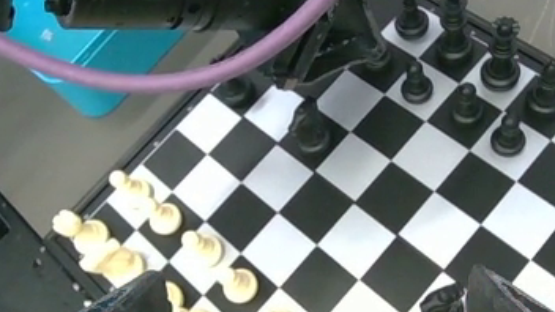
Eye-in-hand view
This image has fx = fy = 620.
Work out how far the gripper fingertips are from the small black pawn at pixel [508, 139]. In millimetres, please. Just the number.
261
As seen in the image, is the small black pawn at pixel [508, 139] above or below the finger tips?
above
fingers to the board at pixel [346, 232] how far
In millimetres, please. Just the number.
240
